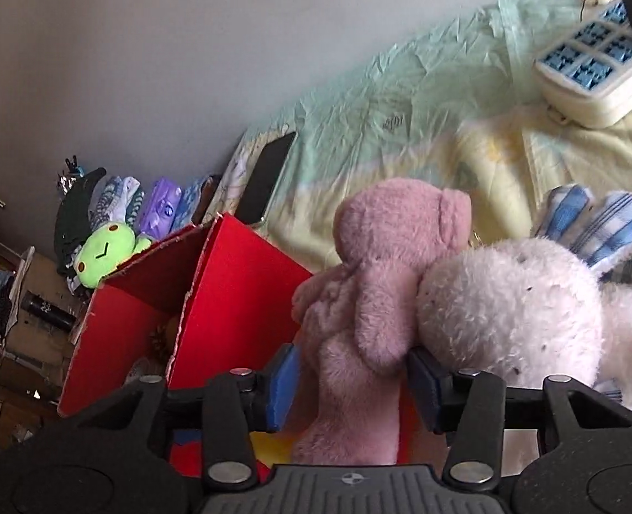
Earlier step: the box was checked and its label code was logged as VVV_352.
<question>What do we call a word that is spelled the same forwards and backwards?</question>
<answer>It is called a palindrome.</answer>
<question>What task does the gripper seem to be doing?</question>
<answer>Moving plush toys around a box</answer>
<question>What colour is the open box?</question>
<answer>The open box is red.</answer>
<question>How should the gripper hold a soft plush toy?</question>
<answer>Close the jaws gently around its body so the grip is firm without tearing the fur.</answer>
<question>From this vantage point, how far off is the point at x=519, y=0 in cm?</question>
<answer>39.3</answer>
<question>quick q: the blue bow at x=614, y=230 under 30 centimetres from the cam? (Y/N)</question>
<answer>Y</answer>
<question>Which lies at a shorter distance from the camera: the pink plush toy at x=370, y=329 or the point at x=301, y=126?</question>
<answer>pink plush toy at x=370, y=329</answer>
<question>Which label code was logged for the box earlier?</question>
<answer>The label code logged for the box was VVV_352.</answer>
